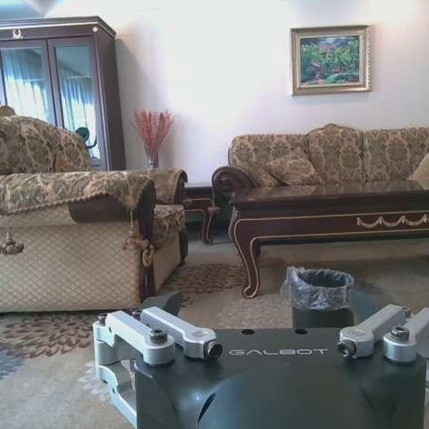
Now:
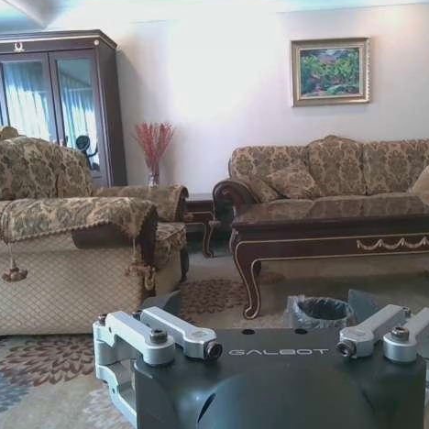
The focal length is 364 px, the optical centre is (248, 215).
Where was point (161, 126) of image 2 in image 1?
[161, 114]
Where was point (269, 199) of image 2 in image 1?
[269, 185]
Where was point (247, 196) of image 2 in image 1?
[246, 182]
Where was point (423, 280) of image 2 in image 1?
[424, 263]
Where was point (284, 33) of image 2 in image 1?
[284, 21]
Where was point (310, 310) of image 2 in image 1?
[309, 280]
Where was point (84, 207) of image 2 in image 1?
[81, 180]
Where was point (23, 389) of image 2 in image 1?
[19, 360]
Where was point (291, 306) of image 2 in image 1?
[290, 276]
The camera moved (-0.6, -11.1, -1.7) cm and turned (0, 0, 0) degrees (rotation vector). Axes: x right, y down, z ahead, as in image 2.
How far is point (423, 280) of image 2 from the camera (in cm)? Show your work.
In image 1: (424, 263)
Lens distortion: small
With the camera's turn undone = (424, 263) rotated by (0, 0, 0) degrees = (424, 263)
Shift in y = 263 - 280 = -17 px
Pixels from centre = 263 - 215 = 48 px
Depth = (focal length · move down - pixels from centre · move ahead) / shift = (364 · (-11.1) - 48 · (-1.7)) / (-17) = (-4040.4 - (-81.6)) / (-17) = -3958.8 / (-17) = 232.9 cm
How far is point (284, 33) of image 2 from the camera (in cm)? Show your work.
In image 1: (284, 21)
Lens distortion: small
With the camera's turn undone = (284, 21) rotated by (0, 0, 0) degrees = (284, 21)
Shift in y = 21 - 33 = -12 px
Pixels from centre = 21 - 215 = -194 px
Depth = (focal length · move down - pixels from centre · move ahead) / shift = (364 · (-11.1) - (-194) · (-1.7)) / (-12) = (-4040.4 - 329.8) / (-12) = -4370.2 / (-12) = 364.2 cm
